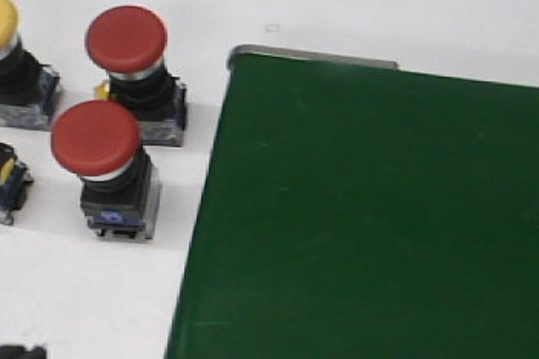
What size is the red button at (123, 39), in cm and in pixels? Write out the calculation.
Real size ≈ 3.7 cm
Opposite edges: (86, 39), (166, 39)
Size in pixels = 166 - 86 = 80 px
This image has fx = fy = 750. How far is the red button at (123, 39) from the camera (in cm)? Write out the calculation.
Distance = focal length × real size / size in pixels = 750 × 3.7 / 80 = 34.7 cm
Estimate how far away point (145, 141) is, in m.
0.41
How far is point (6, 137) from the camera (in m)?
0.42
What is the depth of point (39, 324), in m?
0.37
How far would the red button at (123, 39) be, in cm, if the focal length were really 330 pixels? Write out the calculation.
Distance = focal length × real size / size in pixels = 330 × 3.7 / 80 = 15.3 cm
